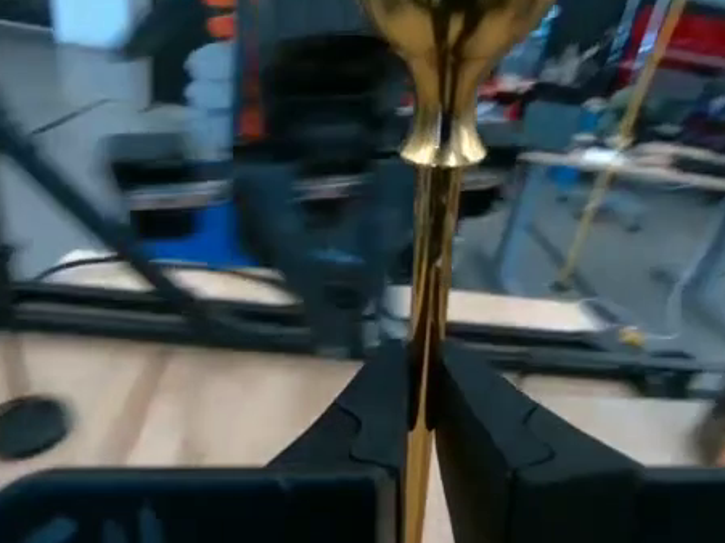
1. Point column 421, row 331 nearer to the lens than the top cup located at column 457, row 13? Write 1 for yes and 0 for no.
0
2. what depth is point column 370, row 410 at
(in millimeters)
Roughly 72 millimeters
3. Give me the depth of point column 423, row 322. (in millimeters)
Roughly 96 millimeters
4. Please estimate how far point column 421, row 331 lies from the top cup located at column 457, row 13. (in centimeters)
Roughly 5.3 centimeters
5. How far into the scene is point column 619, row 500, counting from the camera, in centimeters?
Roughly 3.8 centimeters
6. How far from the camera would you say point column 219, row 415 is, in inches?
Roughly 19.2 inches
